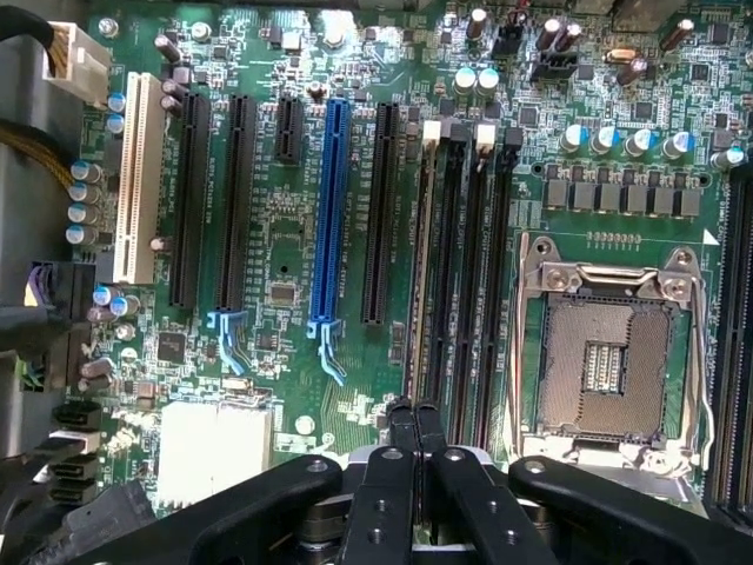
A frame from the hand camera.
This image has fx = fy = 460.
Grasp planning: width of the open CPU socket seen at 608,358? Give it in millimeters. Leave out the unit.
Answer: 76
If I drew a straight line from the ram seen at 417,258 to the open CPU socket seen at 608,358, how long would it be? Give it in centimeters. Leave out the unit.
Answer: 8.8
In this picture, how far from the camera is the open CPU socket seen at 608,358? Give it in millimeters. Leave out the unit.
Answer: 187
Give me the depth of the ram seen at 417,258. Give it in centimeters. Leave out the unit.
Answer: 19.1
